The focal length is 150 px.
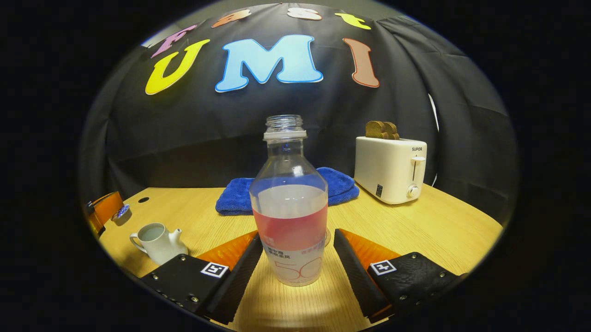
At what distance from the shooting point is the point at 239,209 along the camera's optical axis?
0.942 feet

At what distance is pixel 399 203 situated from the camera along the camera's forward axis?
272 mm

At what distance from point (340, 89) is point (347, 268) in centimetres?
54.5

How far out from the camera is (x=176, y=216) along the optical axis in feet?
0.87

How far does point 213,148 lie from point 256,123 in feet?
0.60

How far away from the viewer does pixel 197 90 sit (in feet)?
1.22

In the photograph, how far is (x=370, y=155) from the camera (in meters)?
0.34

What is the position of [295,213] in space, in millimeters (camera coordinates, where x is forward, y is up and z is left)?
(84, -30, 1)

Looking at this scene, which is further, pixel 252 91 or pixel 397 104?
pixel 397 104

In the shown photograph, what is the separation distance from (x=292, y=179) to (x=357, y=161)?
39.3 centimetres

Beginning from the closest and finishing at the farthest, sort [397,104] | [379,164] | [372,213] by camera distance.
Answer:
[372,213] < [379,164] < [397,104]

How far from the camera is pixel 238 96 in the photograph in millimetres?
404

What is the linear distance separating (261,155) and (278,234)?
0.41m

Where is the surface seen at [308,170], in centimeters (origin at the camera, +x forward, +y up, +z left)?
(9.4, -0.1, -0.8)

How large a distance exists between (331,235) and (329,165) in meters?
0.32

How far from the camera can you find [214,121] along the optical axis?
16.51 inches

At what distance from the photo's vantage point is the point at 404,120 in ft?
1.56

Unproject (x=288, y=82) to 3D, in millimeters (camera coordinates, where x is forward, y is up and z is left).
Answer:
(407, 327, 25)

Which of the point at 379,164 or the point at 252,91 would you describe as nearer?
the point at 379,164

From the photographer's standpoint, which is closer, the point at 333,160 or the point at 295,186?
the point at 295,186

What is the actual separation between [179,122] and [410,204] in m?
0.80

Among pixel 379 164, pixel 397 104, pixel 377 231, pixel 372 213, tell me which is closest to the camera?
pixel 377 231

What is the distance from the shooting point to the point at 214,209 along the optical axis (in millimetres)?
322
